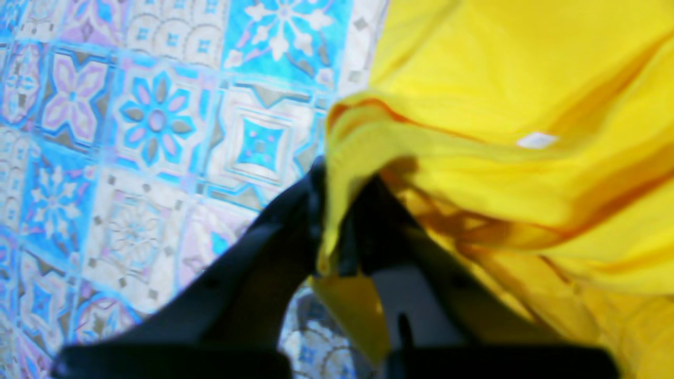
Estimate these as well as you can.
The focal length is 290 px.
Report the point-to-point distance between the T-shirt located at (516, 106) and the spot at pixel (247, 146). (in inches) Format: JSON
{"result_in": 6.3}
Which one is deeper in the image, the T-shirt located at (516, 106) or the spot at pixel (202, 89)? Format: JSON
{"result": "spot at pixel (202, 89)"}
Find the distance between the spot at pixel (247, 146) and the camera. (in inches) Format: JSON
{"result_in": 7.6}
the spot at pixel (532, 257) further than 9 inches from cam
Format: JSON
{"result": false}
